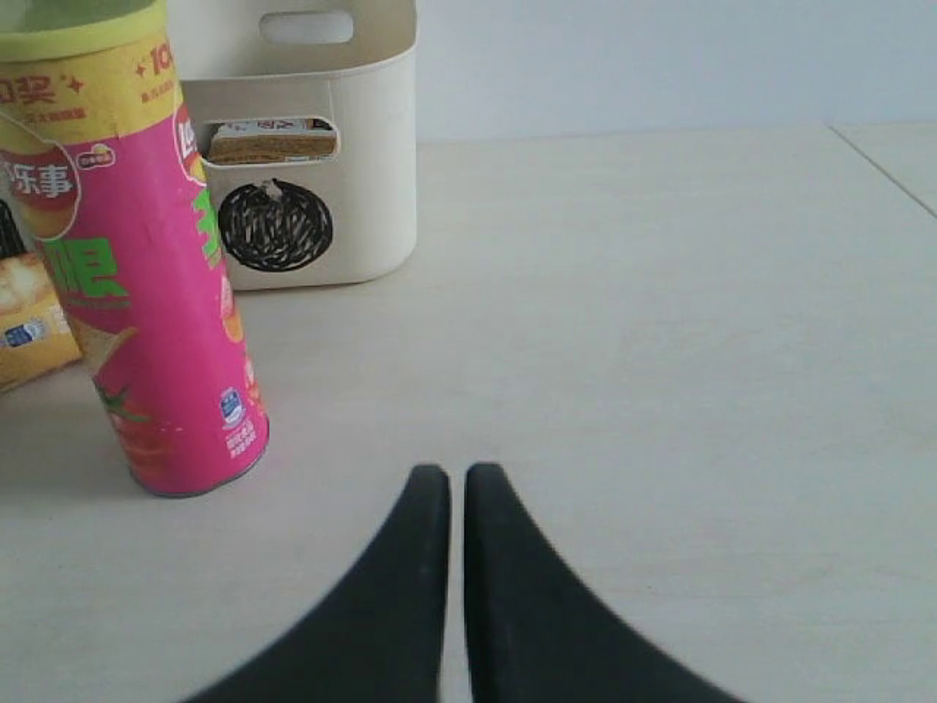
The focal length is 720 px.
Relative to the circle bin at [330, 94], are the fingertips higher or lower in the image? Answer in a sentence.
In the image, the fingertips appear lower than the circle bin at [330, 94].
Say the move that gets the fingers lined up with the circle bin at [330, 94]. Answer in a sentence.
The gripper is lined up with the circle bin at [330, 94] once it moves 6.8 cm to the left and 5.0 cm up.
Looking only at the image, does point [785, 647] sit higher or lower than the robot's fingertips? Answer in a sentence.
In the image, point [785, 647] appears lower than the robot's fingertips.
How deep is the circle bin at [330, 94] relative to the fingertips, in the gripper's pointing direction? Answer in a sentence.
Looking down the gripper's axis, the fingertips are behind the circle bin at [330, 94] by 30.1 cm.
